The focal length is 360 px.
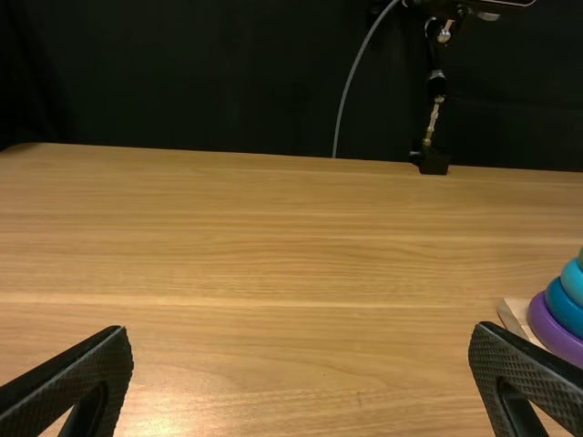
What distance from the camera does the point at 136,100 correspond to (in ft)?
2.186

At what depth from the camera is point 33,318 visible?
0.899ft

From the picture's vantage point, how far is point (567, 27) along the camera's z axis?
63.3cm

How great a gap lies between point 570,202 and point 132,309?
2.015 feet

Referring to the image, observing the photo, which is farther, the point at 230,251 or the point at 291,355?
the point at 230,251

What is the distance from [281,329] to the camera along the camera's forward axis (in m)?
0.284

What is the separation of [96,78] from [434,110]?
0.601 m

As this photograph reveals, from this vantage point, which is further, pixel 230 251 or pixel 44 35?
pixel 44 35

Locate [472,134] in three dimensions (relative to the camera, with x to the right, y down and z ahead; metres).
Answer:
(0.363, -0.169, 0.724)

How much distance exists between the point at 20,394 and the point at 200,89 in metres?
0.674

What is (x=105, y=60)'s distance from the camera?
63.0 centimetres

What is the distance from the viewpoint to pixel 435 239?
1.369 feet

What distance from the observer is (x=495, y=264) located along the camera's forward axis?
0.382 meters

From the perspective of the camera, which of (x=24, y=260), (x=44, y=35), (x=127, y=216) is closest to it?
(x=24, y=260)

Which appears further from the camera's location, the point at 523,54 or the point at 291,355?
the point at 523,54

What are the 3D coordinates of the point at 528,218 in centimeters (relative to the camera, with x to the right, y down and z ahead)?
(32.0, 0.2, 48.2)

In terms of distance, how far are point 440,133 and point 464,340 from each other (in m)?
0.536

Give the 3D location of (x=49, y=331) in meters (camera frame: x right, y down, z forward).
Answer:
(-0.184, 0.086, 0.264)

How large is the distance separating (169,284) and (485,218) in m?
0.401

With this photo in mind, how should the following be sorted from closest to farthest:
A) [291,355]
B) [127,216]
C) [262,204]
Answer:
[291,355], [127,216], [262,204]

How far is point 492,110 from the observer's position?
0.702m

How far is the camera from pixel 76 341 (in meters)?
0.259

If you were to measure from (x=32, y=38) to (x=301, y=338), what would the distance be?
69.4cm
